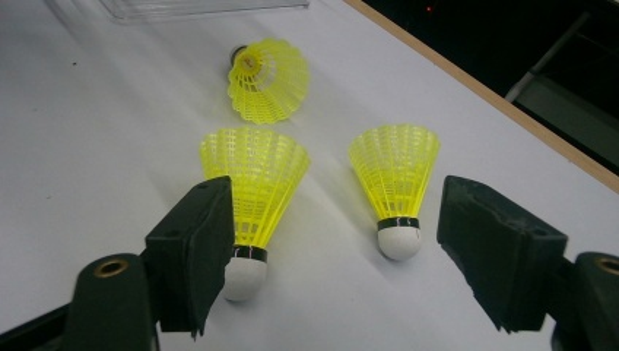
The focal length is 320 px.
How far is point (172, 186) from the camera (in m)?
0.196
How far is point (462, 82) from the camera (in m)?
0.455
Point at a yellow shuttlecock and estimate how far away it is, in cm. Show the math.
Pixel: (394, 149)
Edge pixels: (378, 232), (398, 124)
Span in pixels = √((398 - 378)² + (232 - 124)²) = 110 px
Real span ≈ 7.0 cm
Distance from the camera = focal length · real span / span in pixels = 320 · 7.0 / 110 = 20.4 cm
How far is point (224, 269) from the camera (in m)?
0.086
